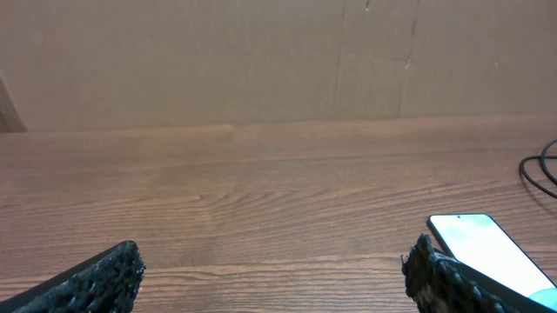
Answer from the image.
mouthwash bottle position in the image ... No mouthwash bottle visible
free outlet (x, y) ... No free outlet in this image
cardboard wall position in the image ... <260, 60>
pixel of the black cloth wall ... Not in frame
the spot at <36, 23> camera distance ... 51.3 cm
